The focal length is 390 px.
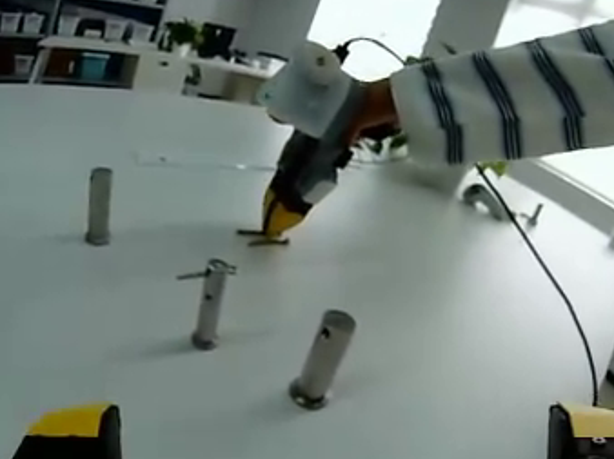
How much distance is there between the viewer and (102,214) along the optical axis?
298 mm

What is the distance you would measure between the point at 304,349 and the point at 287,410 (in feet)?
0.206

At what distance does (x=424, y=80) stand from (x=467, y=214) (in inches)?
21.82

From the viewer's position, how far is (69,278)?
0.255 metres

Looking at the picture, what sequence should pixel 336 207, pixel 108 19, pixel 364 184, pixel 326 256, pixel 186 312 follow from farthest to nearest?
pixel 108 19 → pixel 364 184 → pixel 336 207 → pixel 326 256 → pixel 186 312

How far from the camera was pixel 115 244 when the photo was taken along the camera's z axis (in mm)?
317

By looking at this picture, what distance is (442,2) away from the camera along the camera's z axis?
8.773 ft

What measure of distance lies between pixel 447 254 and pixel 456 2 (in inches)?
116.36

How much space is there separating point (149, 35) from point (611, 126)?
17.605 ft

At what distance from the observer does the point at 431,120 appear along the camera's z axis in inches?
12.32

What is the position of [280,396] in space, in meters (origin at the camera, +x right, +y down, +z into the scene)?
(-0.018, 0.105, 0.227)

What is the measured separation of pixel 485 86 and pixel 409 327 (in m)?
0.229

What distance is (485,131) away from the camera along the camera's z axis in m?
0.301

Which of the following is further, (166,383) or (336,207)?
(336,207)

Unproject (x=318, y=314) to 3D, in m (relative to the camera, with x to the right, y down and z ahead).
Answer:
(0.010, 0.072, 0.319)

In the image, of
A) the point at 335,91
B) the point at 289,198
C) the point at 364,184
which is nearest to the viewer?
the point at 335,91

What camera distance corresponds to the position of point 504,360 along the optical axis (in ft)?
1.078

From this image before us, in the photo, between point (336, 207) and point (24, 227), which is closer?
point (24, 227)

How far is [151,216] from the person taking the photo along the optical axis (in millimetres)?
381

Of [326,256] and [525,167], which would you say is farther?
[525,167]

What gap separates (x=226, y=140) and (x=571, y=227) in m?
1.269

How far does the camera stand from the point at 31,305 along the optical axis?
21.6 cm

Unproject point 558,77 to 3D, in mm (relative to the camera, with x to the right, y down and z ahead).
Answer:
(212, -133, 259)
